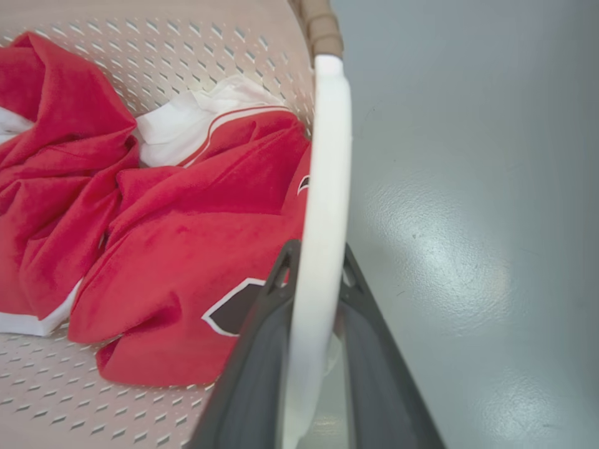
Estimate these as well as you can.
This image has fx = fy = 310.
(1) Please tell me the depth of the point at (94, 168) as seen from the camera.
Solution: ~20.2 cm
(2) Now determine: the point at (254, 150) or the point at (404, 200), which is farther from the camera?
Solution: the point at (404, 200)
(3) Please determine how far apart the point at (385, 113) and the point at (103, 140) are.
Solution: ~19.1 cm
